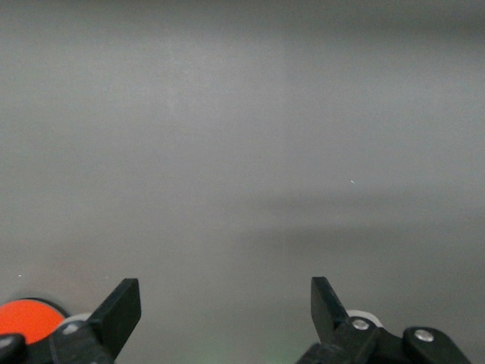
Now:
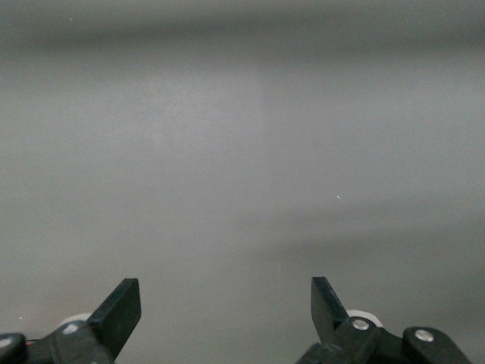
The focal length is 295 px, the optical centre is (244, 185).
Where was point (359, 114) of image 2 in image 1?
[384, 98]
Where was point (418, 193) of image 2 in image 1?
[434, 185]
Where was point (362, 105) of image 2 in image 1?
[389, 87]
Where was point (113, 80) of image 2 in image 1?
[128, 36]
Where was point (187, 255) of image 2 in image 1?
[193, 227]
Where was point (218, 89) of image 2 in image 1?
[240, 57]
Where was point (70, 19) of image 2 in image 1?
out of view
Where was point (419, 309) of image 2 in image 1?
[419, 300]
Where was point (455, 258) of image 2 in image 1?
[461, 253]
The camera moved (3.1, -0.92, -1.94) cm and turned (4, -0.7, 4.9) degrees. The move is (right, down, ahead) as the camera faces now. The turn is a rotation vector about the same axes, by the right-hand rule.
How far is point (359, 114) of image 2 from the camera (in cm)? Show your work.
Same point in image 1: (384, 98)
Lens distortion: small
With the camera's turn undone = (384, 98) rotated by (-4, 0.7, -4.9) degrees = (379, 108)
Disparity in x = 379 − 359 = 20 px
Pixels from centre = 379 − 244 = 135 px
Depth = (focal length × move right − pixels from centre × move ahead) / disparity = (295 × 3.1 − 135 × (-1.94)) / 20 = (914.5 − (-261.9)) / 20 = 1176.4 / 20 = 58.8 cm
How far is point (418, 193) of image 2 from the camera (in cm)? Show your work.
Same point in image 1: (434, 185)
Lens distortion: small
With the camera's turn undone = (434, 185) rotated by (-4, 0.7, -4.9) degrees = (439, 189)
Disparity in x = 439 − 418 = 21 px
Pixels from centre = 439 − 244 = 195 px
Depth = (focal length × move right − pixels from centre × move ahead) / disparity = (295 × 3.1 − 195 × (-1.94)) / 21 = (914.5 − (-378.3)) / 21 = 1292.8 / 21 = 61.6 cm
